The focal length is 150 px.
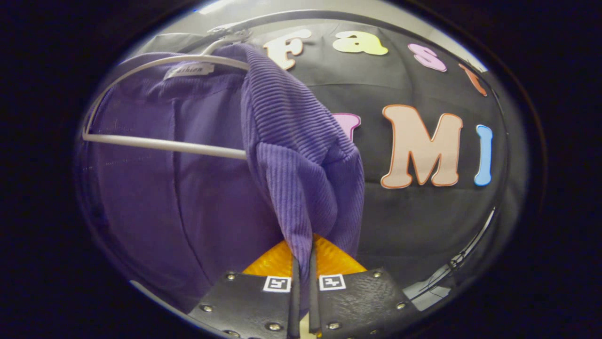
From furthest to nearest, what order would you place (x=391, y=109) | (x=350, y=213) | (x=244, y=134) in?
(x=391, y=109) → (x=350, y=213) → (x=244, y=134)

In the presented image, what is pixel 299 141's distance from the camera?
0.116m

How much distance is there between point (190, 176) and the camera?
0.107 metres

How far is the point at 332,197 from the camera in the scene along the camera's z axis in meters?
0.141

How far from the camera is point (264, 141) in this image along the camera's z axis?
0.101 meters

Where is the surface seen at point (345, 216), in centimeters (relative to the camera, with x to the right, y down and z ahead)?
(4.8, 5.4, 15.3)

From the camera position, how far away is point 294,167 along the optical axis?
10.4 cm

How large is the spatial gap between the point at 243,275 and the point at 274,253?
0.040 metres

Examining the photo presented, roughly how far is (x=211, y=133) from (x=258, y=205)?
8.1cm

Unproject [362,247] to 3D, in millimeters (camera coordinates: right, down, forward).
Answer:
(225, 308, 454)

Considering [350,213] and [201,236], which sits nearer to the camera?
[201,236]

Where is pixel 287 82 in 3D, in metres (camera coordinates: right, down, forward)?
(-0.012, -0.089, 0.105)

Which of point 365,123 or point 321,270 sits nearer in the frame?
point 321,270

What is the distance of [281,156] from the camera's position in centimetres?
10.1

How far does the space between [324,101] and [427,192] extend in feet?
1.659

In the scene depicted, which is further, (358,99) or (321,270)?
(358,99)

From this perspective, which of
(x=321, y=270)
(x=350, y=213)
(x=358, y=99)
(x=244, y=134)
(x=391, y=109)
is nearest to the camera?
(x=321, y=270)

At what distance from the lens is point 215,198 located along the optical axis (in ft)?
0.383

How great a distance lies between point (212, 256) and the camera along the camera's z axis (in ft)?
0.392

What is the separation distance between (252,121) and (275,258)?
0.382 feet

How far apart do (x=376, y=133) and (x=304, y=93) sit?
36.8 cm

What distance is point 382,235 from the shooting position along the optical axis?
1.421 feet

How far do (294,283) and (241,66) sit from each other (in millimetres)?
188
